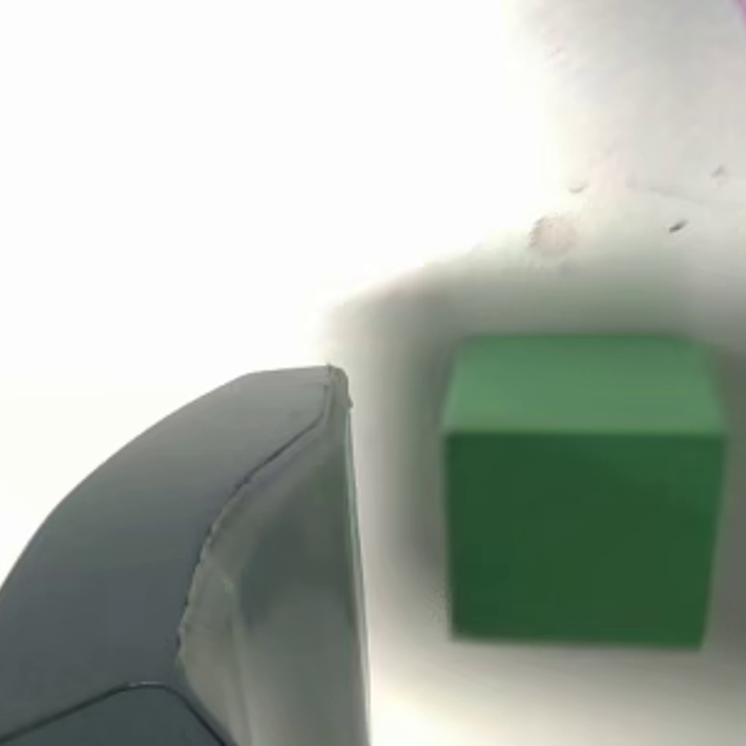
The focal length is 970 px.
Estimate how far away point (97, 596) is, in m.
0.08
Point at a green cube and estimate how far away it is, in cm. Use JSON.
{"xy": [581, 490], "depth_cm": 14.3}
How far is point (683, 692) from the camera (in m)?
0.20
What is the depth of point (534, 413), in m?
0.14
